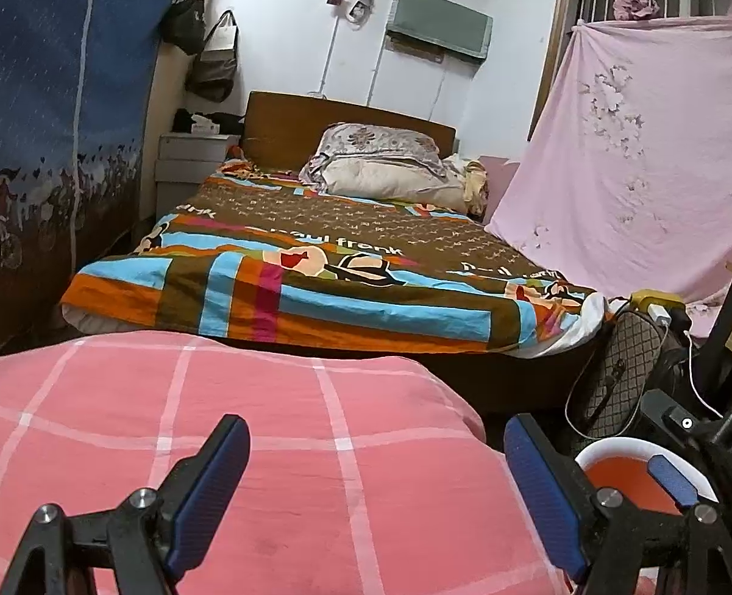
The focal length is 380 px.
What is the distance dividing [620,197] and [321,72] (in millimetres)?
2005

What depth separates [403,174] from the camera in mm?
1980

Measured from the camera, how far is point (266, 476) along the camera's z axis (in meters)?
0.177

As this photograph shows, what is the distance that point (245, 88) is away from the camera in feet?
7.076

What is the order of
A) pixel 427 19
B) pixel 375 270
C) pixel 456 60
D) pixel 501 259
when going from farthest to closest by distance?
pixel 456 60, pixel 427 19, pixel 501 259, pixel 375 270

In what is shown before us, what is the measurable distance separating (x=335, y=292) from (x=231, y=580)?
0.534 meters

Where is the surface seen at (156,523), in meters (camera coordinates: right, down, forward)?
(-0.045, 0.047, 0.060)

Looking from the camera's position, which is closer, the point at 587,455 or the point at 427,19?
the point at 587,455

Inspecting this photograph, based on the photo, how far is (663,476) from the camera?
0.629 ft

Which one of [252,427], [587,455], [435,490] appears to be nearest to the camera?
[435,490]

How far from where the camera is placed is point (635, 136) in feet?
3.452

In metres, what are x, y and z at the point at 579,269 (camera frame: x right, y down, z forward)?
(0.839, -0.121, 1.303)

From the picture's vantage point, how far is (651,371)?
642 mm

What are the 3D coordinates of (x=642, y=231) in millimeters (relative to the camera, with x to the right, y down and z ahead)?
(951, -248, 1027)

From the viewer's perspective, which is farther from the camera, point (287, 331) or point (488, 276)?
point (488, 276)

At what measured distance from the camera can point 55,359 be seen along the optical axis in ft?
0.710

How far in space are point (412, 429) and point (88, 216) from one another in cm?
137.2

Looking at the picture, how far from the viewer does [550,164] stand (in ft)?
4.969

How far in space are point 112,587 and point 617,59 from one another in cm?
193.7

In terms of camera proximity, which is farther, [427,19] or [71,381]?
[427,19]

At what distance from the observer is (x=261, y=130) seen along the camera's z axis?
7.274 feet

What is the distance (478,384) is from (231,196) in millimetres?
1188

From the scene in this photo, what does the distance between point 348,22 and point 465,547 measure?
110.06 inches
